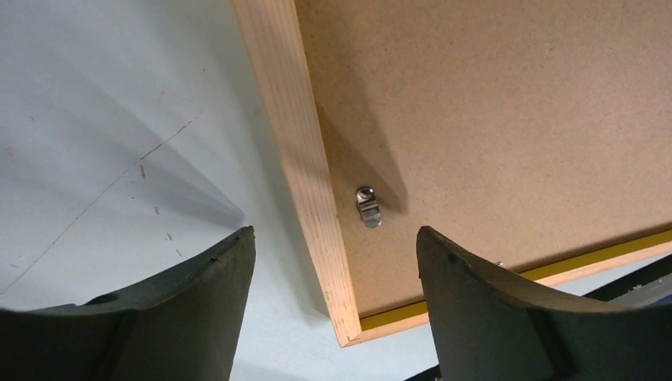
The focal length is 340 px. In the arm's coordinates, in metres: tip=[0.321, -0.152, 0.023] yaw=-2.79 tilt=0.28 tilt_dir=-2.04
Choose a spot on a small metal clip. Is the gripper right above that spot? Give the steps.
Small metal clip: pixel (368, 208)
Going straight down, the gripper lands at: (334, 234)
Offset right in the image ≈ 0.018 m
Offset up in the image ≈ 0.004 m
Image right, in the arm's axes = (cos(yaw), sin(yaw)) = (cos(-2.79), sin(-2.79)) = (-0.939, -0.344)
Image up, in the arm's axes = (-sin(yaw), cos(yaw)) = (0.344, -0.939)
Move = offset right × image right + offset up × image up = 0.018 × (-0.939, -0.344) + 0.004 × (0.344, -0.939) = (-0.016, -0.010) m
New position = tip + move = (0.321, -0.152) + (-0.016, -0.010) = (0.305, -0.162) m
Length of the move = √((-0.016)² + (-0.010)²) = 0.019 m
Lined up (within 0.02 m)? 0.019 < 0.02, so yes
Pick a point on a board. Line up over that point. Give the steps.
Board: pixel (491, 119)
Going straight down, the gripper lands at: (334, 234)
Offset right in the image ≈ 0.068 m
Offset up in the image ≈ 0.043 m
Image right, in the arm's axes = (cos(yaw), sin(yaw)) = (cos(-2.79), sin(-2.79)) = (-0.939, -0.344)
Image up, in the arm's axes = (-sin(yaw), cos(yaw)) = (0.344, -0.939)
Move = offset right × image right + offset up × image up = 0.068 × (-0.939, -0.344) + 0.043 × (0.344, -0.939) = (-0.049, -0.064) m
New position = tip + move = (0.321, -0.152) + (-0.049, -0.064) = (0.272, -0.216) m
Length of the move = √((-0.049)² + (-0.064)²) = 0.081 m
Lined up to begin with (within 0.02 m)? 0.081 ≥ 0.02, so no
